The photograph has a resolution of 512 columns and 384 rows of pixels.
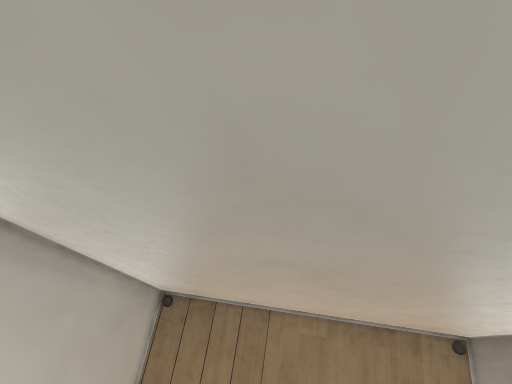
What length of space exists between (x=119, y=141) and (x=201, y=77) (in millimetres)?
147

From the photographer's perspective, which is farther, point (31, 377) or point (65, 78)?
point (31, 377)

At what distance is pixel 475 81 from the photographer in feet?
0.62

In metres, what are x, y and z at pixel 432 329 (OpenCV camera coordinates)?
(0.773, 0.602, 1.323)

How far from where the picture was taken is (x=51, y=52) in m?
0.22

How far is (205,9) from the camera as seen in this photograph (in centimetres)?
17.5

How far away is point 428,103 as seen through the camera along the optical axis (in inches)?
8.32

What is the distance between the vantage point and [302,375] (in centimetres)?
137.2

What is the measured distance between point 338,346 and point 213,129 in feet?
4.72

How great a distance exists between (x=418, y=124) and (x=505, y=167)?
10.0 cm

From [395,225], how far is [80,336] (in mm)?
1100

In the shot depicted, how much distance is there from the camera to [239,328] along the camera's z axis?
4.885 feet

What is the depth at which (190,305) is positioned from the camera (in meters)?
1.56

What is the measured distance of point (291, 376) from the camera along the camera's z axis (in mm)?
1374

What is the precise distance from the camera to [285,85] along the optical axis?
217 millimetres

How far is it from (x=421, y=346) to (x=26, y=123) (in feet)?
5.40

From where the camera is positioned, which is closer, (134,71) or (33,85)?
(134,71)

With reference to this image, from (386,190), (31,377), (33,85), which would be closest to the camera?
(33,85)

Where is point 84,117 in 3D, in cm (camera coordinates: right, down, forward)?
(-16.5, -7.2, 29.2)

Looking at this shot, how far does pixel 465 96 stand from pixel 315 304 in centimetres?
111.9

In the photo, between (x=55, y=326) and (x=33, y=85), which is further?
(x=55, y=326)

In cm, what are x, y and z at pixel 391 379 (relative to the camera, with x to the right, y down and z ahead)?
(59.6, 82.5, 133.0)

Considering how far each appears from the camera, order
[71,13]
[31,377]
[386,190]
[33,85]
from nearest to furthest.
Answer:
[71,13]
[33,85]
[386,190]
[31,377]
